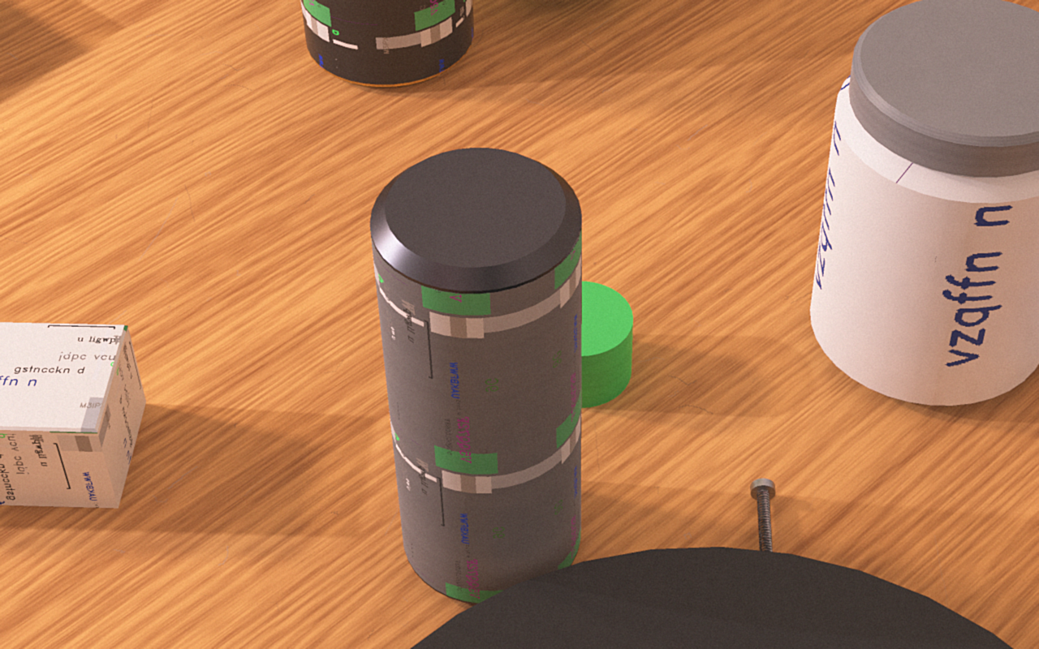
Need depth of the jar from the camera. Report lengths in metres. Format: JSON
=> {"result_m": 0.527}
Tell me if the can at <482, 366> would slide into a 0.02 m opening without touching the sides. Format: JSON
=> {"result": false}
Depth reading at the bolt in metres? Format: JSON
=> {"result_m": 0.558}
